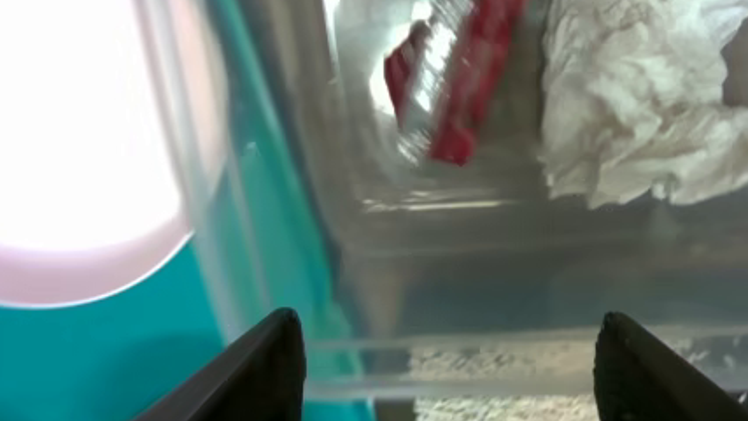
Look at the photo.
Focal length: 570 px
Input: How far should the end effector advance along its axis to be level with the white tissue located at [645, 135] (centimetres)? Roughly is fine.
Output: 10 cm
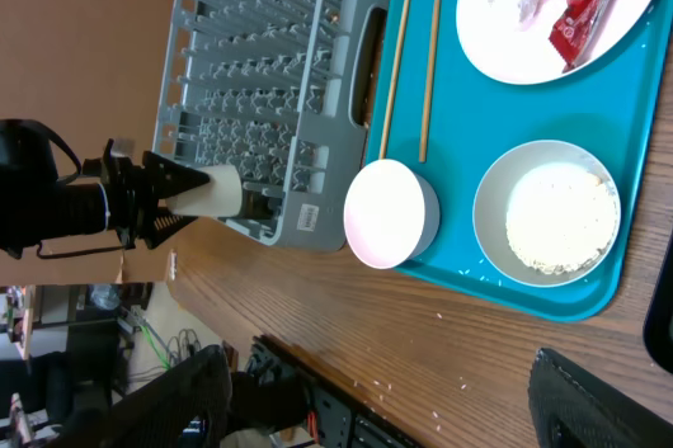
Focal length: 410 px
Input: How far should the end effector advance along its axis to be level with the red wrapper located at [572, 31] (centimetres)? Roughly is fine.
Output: 31 cm
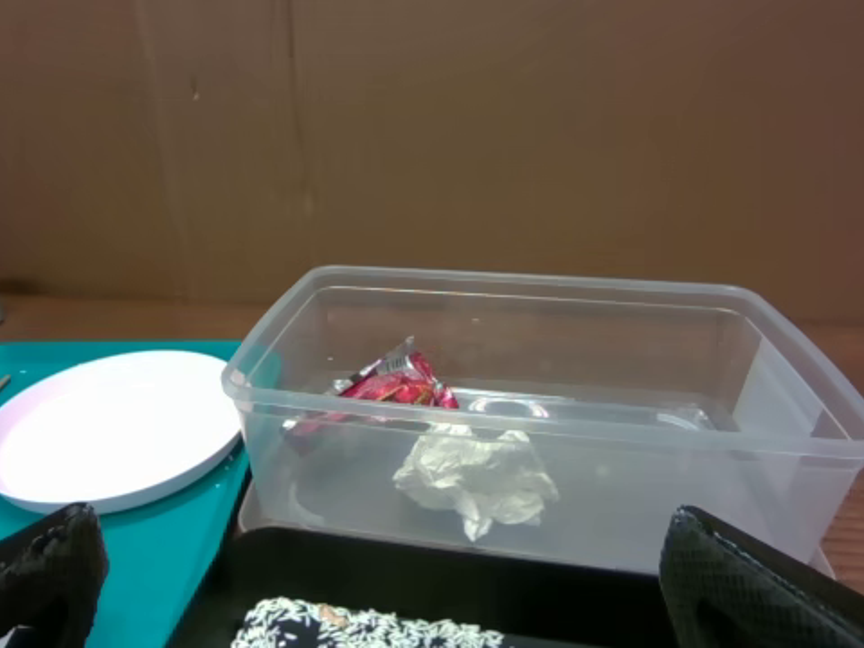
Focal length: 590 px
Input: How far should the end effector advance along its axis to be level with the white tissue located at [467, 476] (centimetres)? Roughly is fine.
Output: 17 cm
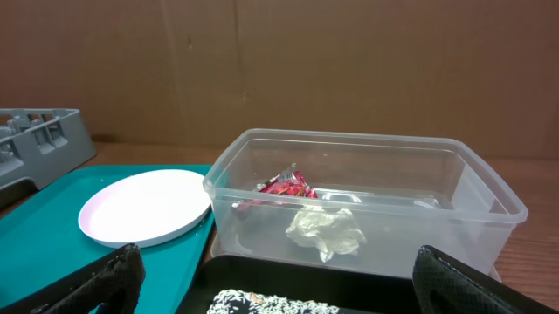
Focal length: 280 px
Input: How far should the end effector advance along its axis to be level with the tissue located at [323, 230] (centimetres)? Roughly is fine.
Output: 17 cm
